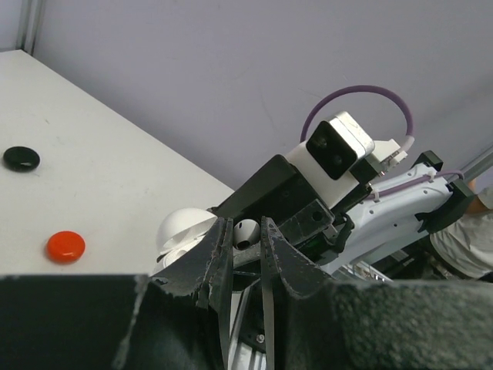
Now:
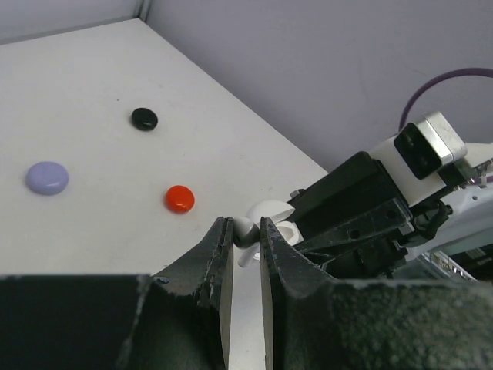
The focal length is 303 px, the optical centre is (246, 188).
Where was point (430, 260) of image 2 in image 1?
[353, 272]
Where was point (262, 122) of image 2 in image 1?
[170, 152]
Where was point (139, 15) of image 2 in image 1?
[22, 47]
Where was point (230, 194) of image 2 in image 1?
[132, 233]
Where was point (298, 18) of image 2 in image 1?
[194, 47]
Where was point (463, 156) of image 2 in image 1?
moved
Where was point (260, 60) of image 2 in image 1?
[162, 90]
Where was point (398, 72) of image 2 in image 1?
[295, 95]
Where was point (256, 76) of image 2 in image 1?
[160, 106]
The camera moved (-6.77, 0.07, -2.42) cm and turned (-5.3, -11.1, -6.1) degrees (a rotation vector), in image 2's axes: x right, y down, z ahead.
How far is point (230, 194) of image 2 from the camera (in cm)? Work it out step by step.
Match in image 1: (132, 233)
Lens distortion: small
Corrected for the turn = (132, 233) rotated by (5.3, 11.1, 6.1) degrees = (193, 194)
Shift in x = 193 - 230 = -37 px
Pixels from centre = 193 - 246 = -53 px
Depth = (focal length * move right - pixels from centre * move ahead) / shift = (303 * (-6.77) - (-53) * (-2.42)) / (-37) = (-2051.31 - 128.26) / (-37) = -2179.57 / (-37) = 58.9 cm
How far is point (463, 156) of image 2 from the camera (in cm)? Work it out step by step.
Match in image 1: it moved, so can't triangulate
Estimated depth ~ 21.9 cm
